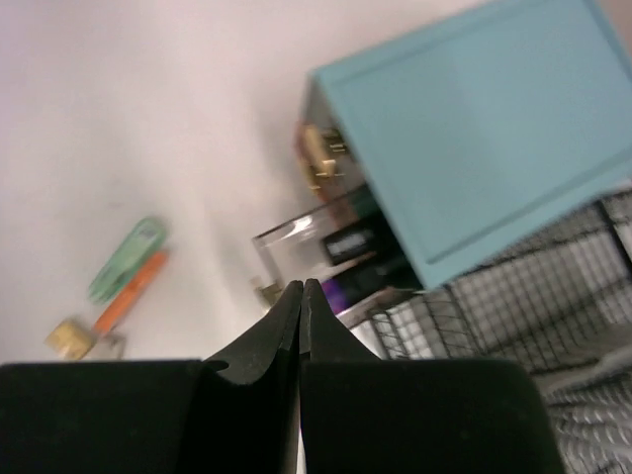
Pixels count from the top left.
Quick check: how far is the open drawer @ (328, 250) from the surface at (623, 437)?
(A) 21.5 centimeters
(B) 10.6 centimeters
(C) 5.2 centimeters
A

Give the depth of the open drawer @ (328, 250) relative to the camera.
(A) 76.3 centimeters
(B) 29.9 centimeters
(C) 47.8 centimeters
B

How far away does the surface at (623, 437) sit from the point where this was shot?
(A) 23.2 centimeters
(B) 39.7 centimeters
A

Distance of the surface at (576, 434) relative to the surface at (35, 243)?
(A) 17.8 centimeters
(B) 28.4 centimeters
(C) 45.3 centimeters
C

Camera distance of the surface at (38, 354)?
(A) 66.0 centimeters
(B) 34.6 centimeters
B

